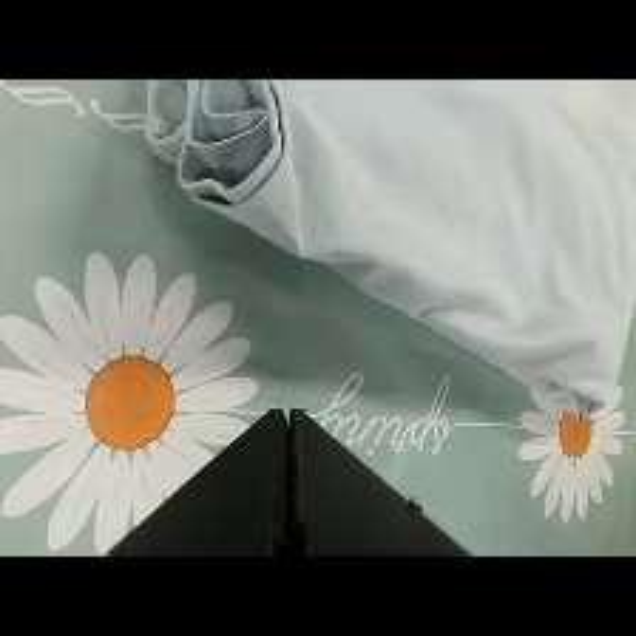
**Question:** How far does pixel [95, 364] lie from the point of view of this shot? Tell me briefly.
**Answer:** Measured from the camera, pixel [95, 364] is 264mm away.

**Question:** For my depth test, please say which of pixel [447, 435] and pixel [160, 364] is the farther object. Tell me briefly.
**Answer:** Of pixel [447, 435] and pixel [160, 364], the more distant from the viewpoint is pixel [447, 435].

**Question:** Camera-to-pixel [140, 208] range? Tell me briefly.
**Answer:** The estimated depth of pixel [140, 208] from the camera is 276mm.

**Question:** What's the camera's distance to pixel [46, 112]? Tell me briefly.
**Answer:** Looking through the camera, pixel [46, 112] is about 255mm away.

